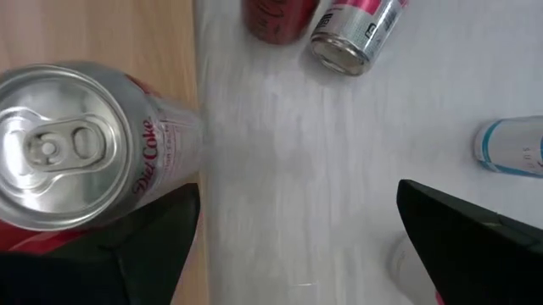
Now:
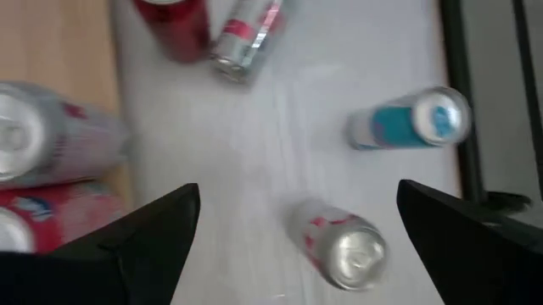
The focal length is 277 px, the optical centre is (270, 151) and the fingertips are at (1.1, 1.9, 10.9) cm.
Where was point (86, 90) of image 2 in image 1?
[159, 73]
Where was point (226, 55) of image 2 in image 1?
[341, 35]
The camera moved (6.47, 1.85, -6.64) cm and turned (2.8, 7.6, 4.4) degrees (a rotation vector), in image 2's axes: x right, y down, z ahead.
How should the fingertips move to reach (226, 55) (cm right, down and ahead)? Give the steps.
Same point in image 1: (341, 35)
Lens distortion: small
Without the rotation = (341, 35) rotated by (-2.8, -7.6, -4.4) degrees = (294, 49)
Parallax in x = 294 - 226 = 68 px
Pixels from centre = 294 - 270 = 24 px
Depth = (focal length * move right - pixels from centre * move ahead) / parallax = (277 * 6.47 - 24 * (-6.64)) / 68 = (1792.19 - (-159.36)) / 68 = 1951.55 / 68 = 28.7 cm
Right of the camera = (x - centre x) * depth / focal length = (226 - 270) * 28.7 / 277 = -4.6 cm
Down from the camera = (y - centre y) * depth / focal length = (55 - 151) * 28.7 / 277 = -9.9 cm
From the fingertips = (right, down, depth) - fingertips = (-4.6, -9.9, 28.7) - (1.1, 1.9, 10.9) = (-5.7, -11.8, 17.8) cm
Would the fingertips close on that exact spot? no
